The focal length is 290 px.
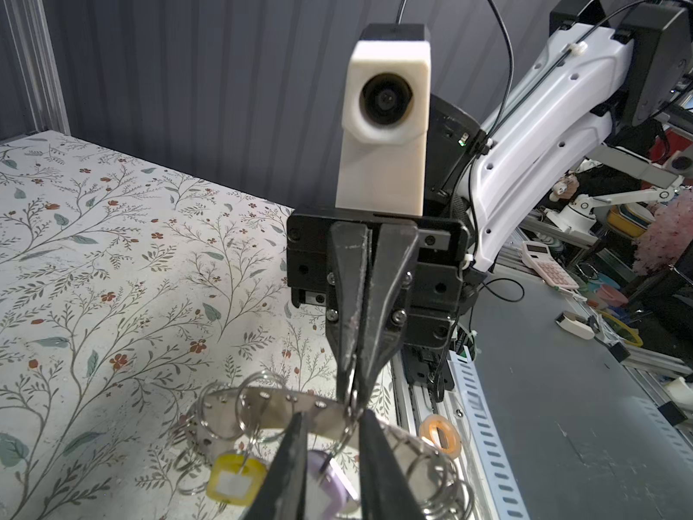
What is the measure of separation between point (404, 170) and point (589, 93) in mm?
238

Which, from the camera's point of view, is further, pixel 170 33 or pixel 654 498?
pixel 170 33

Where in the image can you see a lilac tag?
(334, 481)

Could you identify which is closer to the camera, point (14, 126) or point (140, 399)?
point (140, 399)

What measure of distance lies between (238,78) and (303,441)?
2.084 feet

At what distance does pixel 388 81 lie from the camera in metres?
0.119

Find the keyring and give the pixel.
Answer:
[276,405]

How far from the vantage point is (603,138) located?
31.9 centimetres

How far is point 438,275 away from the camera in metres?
0.167

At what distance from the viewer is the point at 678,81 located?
297 mm

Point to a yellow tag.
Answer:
[233,481]

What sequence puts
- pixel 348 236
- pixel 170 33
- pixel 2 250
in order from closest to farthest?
pixel 348 236 → pixel 2 250 → pixel 170 33

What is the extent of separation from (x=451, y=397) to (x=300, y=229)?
35.0 centimetres

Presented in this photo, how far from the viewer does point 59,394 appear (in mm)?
254

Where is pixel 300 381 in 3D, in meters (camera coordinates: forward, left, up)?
(0.347, 0.056, -0.135)

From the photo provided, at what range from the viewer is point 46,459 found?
22.1cm

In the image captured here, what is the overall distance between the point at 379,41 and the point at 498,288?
0.668m

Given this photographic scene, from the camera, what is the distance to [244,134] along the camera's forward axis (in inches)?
23.99

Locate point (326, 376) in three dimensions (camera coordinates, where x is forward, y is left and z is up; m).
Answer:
(0.364, 0.026, -0.136)

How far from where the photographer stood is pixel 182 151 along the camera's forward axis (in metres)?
0.630
